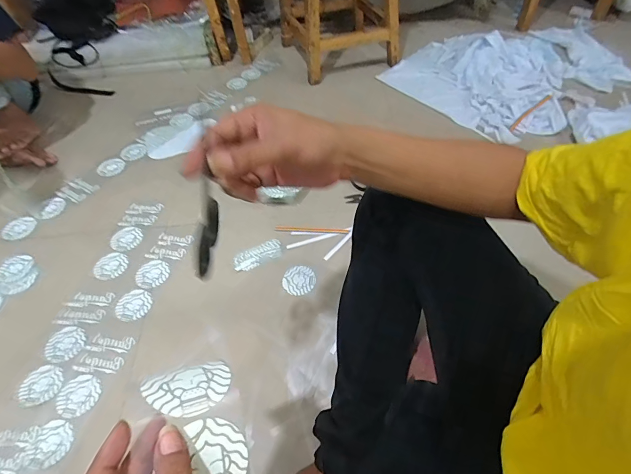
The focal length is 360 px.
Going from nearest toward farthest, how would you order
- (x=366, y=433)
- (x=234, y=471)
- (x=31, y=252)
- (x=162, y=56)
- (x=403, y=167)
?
1. (x=234, y=471)
2. (x=403, y=167)
3. (x=366, y=433)
4. (x=31, y=252)
5. (x=162, y=56)

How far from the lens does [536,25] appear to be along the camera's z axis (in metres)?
1.382

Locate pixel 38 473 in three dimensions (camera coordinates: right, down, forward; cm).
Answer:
(-41.2, 35.5, 58.8)

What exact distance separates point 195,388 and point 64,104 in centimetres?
120.6

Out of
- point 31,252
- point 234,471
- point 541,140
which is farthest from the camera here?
point 541,140

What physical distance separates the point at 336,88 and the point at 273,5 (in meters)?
0.460

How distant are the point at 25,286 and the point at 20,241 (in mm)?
130

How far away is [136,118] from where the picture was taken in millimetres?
1105

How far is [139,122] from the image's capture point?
109.9cm

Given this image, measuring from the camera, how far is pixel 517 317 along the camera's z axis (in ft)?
1.511

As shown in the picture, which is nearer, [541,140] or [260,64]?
[541,140]

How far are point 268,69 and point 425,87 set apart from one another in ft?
1.686

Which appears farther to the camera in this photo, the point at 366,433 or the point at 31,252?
the point at 31,252

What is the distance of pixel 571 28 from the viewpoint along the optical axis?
1247mm

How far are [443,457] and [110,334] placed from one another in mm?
613

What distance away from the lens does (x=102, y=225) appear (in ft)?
2.924

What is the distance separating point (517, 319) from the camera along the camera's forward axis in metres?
0.460

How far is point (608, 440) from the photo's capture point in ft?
0.812

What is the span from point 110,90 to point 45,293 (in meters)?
0.750

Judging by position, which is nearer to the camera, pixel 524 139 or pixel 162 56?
pixel 524 139

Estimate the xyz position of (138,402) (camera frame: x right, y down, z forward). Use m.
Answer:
(-0.292, 0.276, 0.637)

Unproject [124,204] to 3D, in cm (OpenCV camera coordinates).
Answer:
(-45.2, -7.8, 92.0)

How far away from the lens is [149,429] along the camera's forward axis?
0.955 feet
